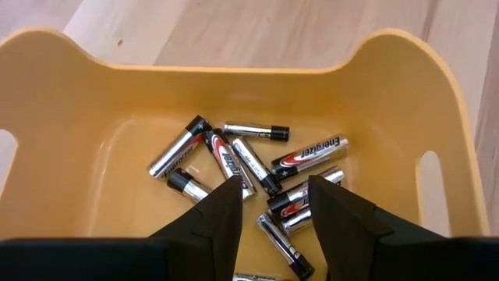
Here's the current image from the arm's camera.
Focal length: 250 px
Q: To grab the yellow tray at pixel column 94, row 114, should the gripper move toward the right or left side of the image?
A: left
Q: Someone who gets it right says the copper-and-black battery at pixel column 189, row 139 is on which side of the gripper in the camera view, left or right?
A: left
